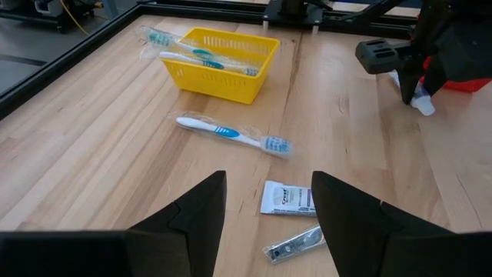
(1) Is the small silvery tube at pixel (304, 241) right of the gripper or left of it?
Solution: right
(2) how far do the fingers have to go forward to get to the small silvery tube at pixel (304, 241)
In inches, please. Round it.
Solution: 3 in
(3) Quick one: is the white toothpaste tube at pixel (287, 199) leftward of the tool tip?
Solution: no
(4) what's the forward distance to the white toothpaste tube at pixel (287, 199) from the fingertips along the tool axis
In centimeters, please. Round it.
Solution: 12 cm
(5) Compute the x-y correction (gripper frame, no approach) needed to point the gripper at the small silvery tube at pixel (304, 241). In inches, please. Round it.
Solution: 2 in right, 4 in down
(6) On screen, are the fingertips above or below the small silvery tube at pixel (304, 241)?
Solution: above
